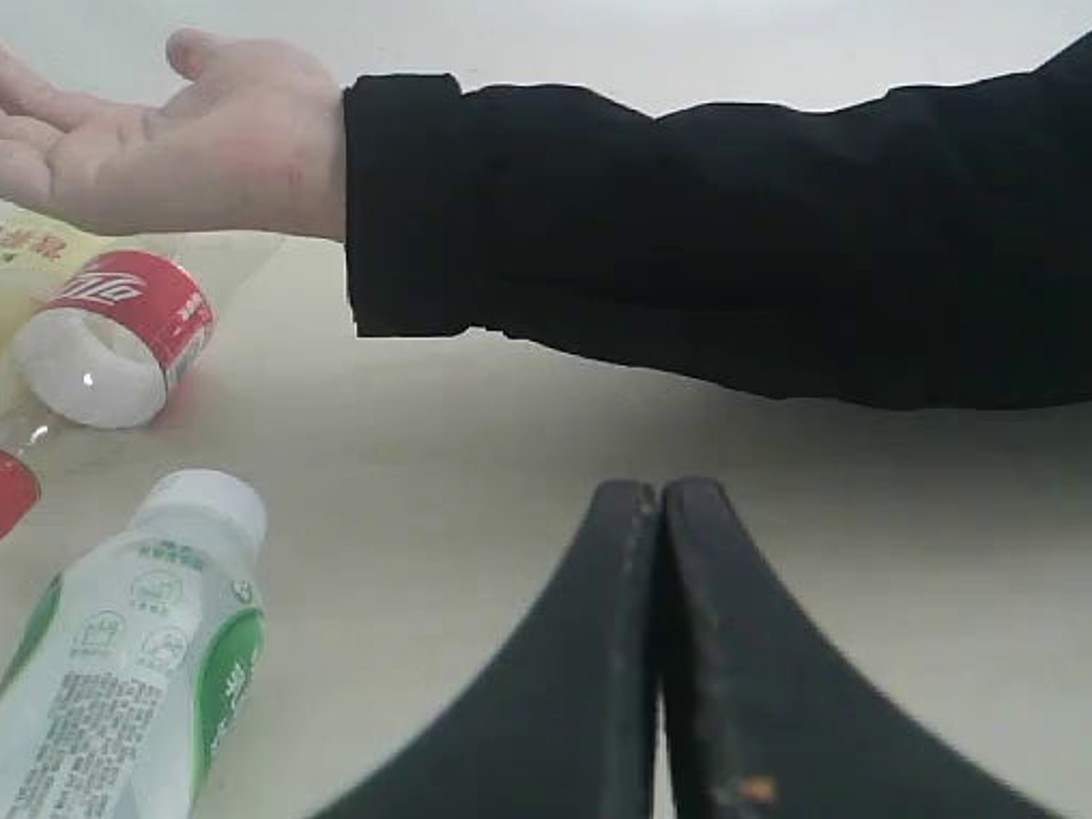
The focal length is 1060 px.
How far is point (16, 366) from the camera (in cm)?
41.5
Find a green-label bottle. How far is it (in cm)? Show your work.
Position in the image: (121, 669)
Opposite edges: (33, 619), (236, 712)
Span in pixels = √((236 − 33)² + (712 − 619)²) = 223 px
Real span ≈ 5.9 cm
Depth = focal length × real span ÷ span in pixels = 1060 × 5.9 ÷ 223 = 28.0 cm
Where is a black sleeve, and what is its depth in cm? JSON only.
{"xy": [820, 241], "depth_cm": 30.8}
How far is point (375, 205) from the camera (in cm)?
31.6
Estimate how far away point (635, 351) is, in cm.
33.0
